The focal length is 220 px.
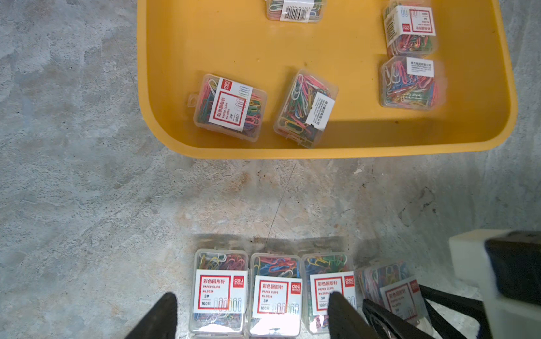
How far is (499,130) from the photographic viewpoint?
244 mm

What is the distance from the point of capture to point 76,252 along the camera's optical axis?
19.8 cm

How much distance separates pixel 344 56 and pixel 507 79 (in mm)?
161

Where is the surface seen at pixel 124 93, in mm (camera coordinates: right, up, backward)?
(-161, 78, -230)

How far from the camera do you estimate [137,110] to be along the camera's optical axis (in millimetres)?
230

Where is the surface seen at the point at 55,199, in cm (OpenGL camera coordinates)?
(-21.6, -2.8, -20.1)

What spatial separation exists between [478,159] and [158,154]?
15.55 inches

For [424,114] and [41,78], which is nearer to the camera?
[41,78]

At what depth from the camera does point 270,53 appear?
0.269 m

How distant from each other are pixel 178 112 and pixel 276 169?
12.4 cm

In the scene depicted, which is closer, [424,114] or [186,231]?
[186,231]

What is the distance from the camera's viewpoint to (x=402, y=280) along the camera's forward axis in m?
0.237

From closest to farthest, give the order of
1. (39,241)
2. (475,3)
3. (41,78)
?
(39,241) → (41,78) → (475,3)

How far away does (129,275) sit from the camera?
0.673ft

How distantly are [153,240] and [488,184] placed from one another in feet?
1.349

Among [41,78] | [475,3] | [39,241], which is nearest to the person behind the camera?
[39,241]

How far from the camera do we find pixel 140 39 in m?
0.171

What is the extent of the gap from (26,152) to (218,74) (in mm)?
212

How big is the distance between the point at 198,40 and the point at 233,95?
89 mm

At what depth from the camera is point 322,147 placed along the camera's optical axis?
0.267 metres

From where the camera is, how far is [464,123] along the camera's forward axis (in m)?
0.288

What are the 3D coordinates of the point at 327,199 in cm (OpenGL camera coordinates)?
(6.4, -3.4, -26.2)

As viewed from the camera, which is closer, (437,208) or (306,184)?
(306,184)
